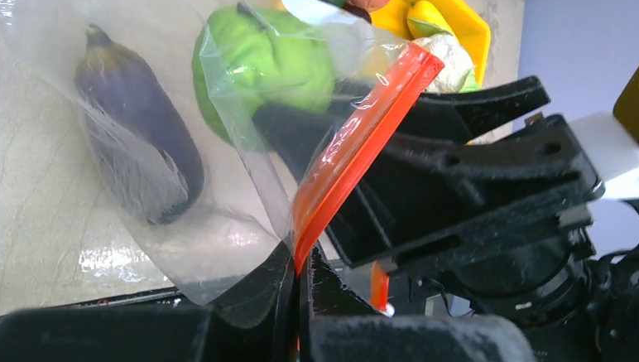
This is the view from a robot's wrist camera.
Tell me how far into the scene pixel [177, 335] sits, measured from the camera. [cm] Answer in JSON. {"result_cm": 3.1}
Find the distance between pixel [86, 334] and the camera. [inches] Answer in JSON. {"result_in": 1.2}
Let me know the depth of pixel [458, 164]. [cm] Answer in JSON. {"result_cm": 13.0}
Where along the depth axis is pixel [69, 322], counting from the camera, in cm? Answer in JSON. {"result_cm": 3.1}
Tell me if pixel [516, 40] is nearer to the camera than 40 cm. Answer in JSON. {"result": false}
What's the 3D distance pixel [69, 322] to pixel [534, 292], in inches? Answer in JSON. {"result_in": 7.1}
